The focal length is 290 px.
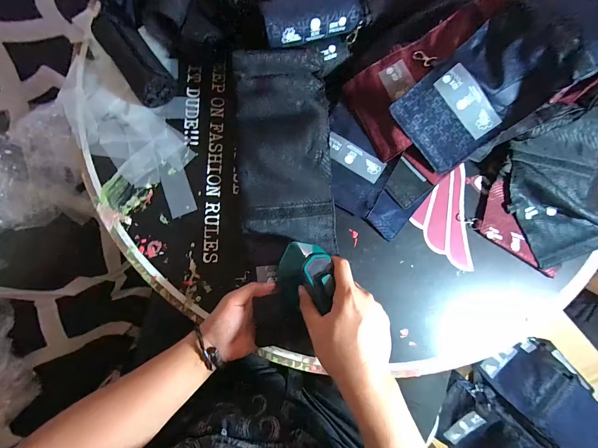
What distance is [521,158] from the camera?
45.1 centimetres

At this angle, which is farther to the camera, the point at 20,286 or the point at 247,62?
the point at 20,286

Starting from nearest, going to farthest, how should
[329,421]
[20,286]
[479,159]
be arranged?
[329,421] < [479,159] < [20,286]

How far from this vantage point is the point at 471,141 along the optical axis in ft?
1.39

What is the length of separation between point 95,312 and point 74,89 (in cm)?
51.9

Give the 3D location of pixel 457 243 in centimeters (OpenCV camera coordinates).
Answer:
(25.5, 3.2, 46.0)

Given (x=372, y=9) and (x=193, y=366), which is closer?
(x=193, y=366)

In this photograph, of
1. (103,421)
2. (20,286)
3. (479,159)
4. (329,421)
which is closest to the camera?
(103,421)

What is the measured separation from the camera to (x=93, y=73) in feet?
1.53

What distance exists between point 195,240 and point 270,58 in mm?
291

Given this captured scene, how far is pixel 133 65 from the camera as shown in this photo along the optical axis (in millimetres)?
423

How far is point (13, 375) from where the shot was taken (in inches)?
24.11

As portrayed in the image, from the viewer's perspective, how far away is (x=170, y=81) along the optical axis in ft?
1.51

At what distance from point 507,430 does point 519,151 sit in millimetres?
652

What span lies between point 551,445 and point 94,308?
1.13 metres

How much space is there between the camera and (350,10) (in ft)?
1.37

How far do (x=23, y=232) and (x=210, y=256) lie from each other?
49.3 centimetres

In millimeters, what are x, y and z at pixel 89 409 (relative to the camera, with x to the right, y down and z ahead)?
(-227, 201, 309)

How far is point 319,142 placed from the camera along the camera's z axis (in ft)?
1.43

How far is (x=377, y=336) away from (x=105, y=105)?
531mm

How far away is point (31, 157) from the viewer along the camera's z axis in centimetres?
61.1

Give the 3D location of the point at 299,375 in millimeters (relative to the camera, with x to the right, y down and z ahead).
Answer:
(0, 238, 449)
